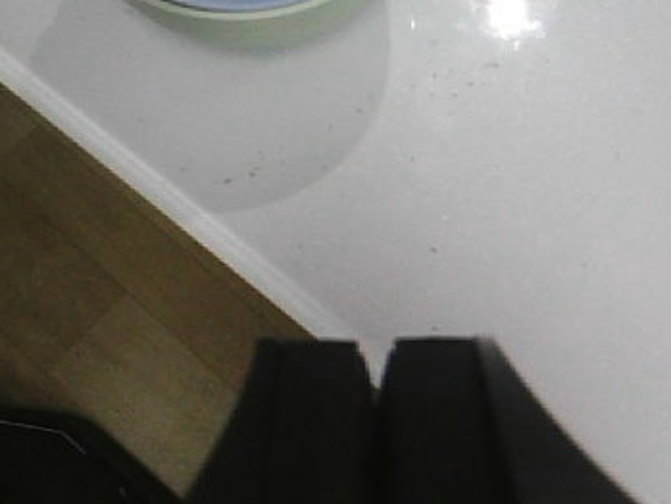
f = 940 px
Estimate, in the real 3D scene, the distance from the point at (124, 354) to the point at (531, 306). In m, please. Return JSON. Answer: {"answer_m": 0.864}
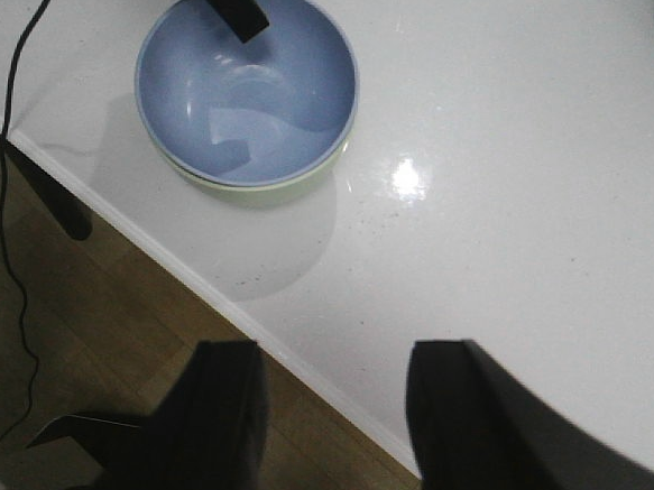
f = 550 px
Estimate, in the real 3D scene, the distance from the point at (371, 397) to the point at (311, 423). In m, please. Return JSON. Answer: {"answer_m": 0.809}
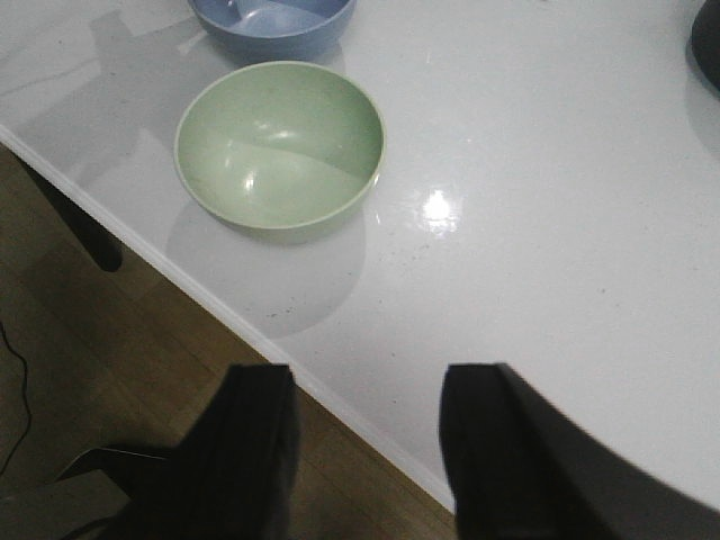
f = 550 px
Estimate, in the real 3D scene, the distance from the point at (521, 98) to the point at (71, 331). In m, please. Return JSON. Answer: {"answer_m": 1.072}
